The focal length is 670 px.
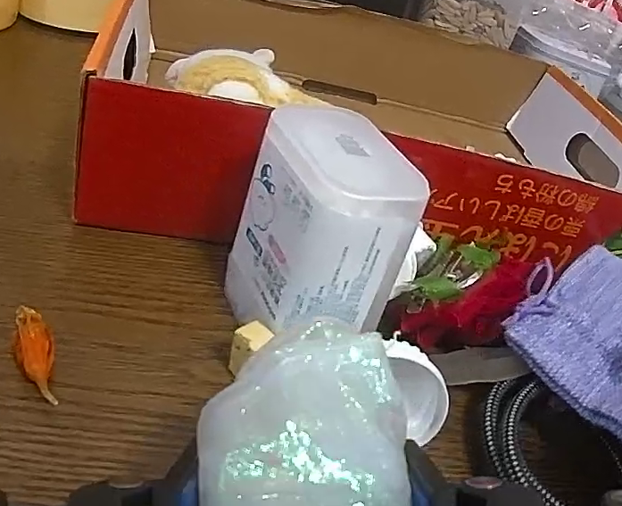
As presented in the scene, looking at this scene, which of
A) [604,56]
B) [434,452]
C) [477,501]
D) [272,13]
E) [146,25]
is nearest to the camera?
[477,501]

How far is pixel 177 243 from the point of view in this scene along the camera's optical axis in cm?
29.0

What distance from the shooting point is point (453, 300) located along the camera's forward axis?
0.255 meters

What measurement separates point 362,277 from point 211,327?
7.0 cm

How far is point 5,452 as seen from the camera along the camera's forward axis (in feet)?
0.598

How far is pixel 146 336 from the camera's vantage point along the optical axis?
0.240 metres

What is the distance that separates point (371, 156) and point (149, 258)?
0.109 metres

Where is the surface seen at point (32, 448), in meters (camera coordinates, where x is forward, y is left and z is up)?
(0.186, 0.086, -0.059)

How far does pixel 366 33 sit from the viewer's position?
1.545 ft

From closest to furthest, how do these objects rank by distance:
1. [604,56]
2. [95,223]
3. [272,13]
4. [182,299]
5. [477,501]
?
[477,501], [182,299], [95,223], [272,13], [604,56]

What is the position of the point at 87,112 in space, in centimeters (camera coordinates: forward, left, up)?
(24.9, 8.8, 5.6)

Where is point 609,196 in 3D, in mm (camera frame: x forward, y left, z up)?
(303, -146, 29)

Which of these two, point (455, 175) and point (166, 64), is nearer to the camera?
point (455, 175)

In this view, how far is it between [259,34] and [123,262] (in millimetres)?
253

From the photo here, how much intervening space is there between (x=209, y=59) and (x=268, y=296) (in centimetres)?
14.1

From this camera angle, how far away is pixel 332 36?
0.469 metres

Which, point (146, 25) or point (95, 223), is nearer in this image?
point (95, 223)

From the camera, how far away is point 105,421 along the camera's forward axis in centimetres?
20.3

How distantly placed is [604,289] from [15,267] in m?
0.238

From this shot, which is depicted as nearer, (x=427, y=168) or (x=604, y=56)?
(x=427, y=168)

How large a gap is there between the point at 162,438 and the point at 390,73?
14.34 inches

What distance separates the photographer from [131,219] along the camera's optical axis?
283 millimetres

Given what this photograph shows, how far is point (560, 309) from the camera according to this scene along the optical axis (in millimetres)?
245
